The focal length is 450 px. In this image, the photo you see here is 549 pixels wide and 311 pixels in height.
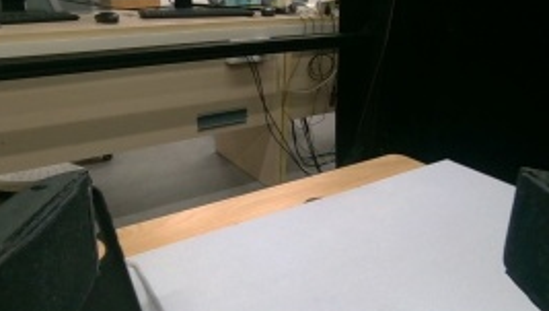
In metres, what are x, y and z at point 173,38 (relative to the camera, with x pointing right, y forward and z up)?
(-0.332, 1.449, 0.386)

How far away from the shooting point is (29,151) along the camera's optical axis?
4.447 feet

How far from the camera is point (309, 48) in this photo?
1419 mm

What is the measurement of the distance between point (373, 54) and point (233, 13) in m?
0.572

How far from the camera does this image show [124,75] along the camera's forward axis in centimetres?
143.2

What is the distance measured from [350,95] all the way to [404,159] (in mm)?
898

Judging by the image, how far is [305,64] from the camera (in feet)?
6.005

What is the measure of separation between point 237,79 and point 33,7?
952 mm

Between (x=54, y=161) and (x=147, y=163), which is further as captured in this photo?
(x=147, y=163)

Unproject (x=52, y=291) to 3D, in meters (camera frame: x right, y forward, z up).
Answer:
(-0.037, 0.073, -0.023)

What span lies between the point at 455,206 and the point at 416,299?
0.695 feet

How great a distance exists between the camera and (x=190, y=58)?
118.7 centimetres

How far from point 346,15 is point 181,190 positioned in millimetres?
1013

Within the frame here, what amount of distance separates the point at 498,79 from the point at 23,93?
1.466 meters

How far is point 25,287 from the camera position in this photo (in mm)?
65

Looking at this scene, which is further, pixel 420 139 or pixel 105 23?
pixel 420 139

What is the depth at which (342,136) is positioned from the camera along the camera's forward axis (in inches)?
68.91

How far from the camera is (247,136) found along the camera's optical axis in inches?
82.43

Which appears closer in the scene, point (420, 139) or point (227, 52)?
point (227, 52)

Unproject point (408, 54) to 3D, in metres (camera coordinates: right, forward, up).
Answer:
(0.467, 1.591, 0.354)

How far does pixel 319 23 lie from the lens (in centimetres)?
176.6

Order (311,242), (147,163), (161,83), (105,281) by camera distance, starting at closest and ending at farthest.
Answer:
(105,281)
(311,242)
(161,83)
(147,163)

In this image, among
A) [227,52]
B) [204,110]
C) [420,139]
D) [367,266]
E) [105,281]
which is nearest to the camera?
[105,281]
